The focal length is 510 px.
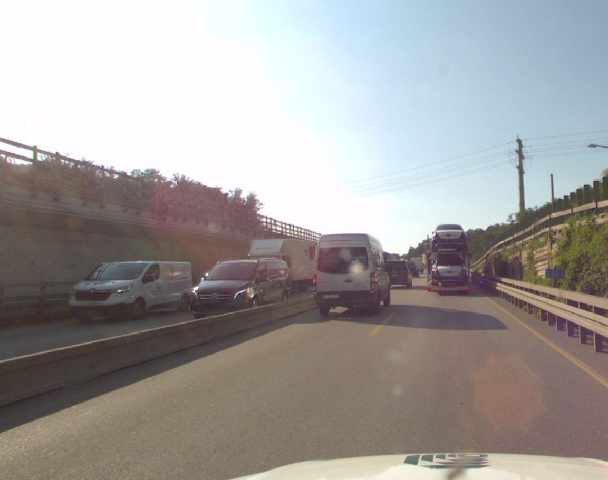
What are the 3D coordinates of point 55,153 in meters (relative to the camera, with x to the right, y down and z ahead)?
(-9.16, -3.29, 23.48)

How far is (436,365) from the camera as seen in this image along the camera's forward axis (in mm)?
7448

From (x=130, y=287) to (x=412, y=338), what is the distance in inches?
423

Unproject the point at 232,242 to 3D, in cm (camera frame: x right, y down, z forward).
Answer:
(-470, 21, 4054)

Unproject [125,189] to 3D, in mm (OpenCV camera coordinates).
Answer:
(-7910, -2325, 27637)

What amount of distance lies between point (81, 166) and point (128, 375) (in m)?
18.4

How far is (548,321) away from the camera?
1176 centimetres

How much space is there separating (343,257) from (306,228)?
4431 cm

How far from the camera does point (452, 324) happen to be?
1253cm

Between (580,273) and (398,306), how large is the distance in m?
8.10

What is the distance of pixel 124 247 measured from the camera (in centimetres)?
2925

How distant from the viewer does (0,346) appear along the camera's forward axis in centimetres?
1275

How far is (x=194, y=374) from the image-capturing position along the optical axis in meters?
7.97

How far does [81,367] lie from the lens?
8.11 meters

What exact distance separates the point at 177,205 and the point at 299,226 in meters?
26.5

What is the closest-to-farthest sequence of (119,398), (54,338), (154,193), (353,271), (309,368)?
(119,398) → (309,368) → (54,338) → (353,271) → (154,193)

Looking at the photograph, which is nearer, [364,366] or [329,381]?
[329,381]

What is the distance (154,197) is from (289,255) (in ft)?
25.4

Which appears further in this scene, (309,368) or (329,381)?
(309,368)

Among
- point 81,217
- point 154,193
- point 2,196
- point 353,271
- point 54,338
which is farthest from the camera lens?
point 154,193

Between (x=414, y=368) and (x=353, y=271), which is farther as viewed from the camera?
(x=353, y=271)

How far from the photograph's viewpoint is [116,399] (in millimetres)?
6800

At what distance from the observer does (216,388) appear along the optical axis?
700cm
